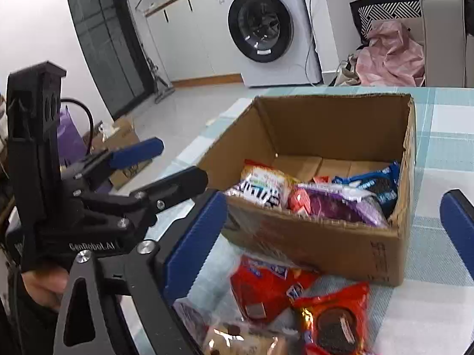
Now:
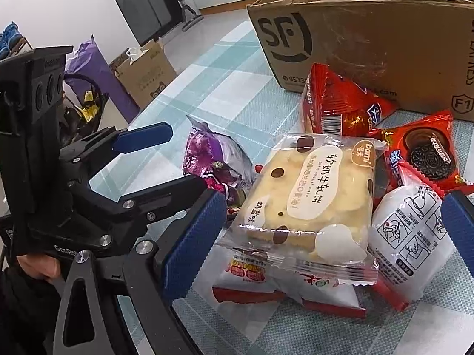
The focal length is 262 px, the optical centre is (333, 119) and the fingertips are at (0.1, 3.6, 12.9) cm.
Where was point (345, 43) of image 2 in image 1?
[265, 232]
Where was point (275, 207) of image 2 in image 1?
out of view
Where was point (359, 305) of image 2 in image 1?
out of view
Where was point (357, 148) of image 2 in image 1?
[271, 344]
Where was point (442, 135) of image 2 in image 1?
[351, 315]
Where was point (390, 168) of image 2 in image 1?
[303, 344]
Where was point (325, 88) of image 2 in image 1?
[246, 285]
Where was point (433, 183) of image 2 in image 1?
out of view
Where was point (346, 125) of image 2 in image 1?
[267, 308]
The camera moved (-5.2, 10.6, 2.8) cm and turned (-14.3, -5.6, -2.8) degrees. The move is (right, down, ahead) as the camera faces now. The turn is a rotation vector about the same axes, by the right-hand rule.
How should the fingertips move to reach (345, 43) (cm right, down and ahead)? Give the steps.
Match in image 1: (265, 232)
Lens distortion: too large to triangulate
Estimated depth ≈ 21.0 cm
Right of the camera ≈ 1.0 cm
Down from the camera ≈ -6.3 cm
From the fingertips = (right, down, depth) − fingertips = (1.0, -6.3, 21.0) − (0.1, 3.6, 12.9) = (0.9, -9.9, 8.1) cm
Between the fingers? no
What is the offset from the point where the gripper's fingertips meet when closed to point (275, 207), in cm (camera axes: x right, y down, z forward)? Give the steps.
Match in image 1: out of view, so can't triangulate
Estimated depth ≈ 12.1 cm
Right of the camera ≈ -2.8 cm
Down from the camera ≈ 4.3 cm
From the fingertips = (right, down, depth) − fingertips = (-2.8, 4.3, 12.1) − (0.1, 3.6, 12.9) = (-2.9, 0.7, -0.8) cm
Between the fingers? maybe
